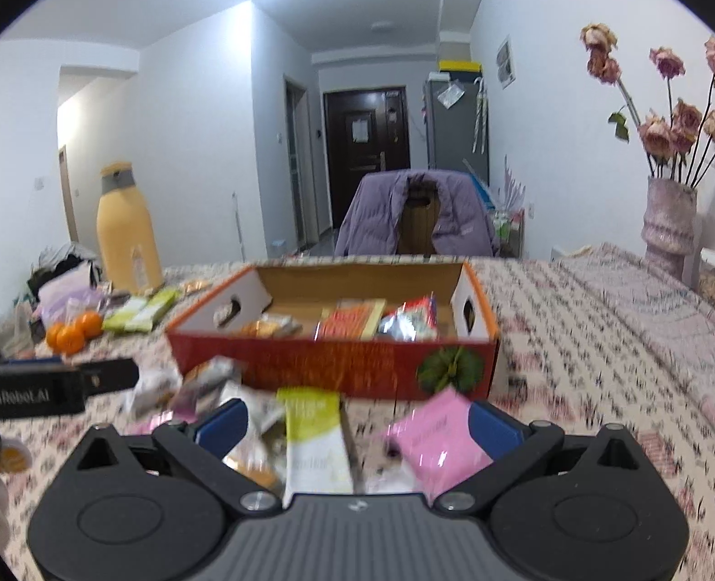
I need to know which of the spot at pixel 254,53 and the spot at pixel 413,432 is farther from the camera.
spot at pixel 254,53
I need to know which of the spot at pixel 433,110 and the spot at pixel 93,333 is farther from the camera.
spot at pixel 433,110
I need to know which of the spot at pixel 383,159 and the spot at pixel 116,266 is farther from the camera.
spot at pixel 383,159
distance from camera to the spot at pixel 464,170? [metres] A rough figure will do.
2.9
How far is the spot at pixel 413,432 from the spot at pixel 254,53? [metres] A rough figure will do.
3.3
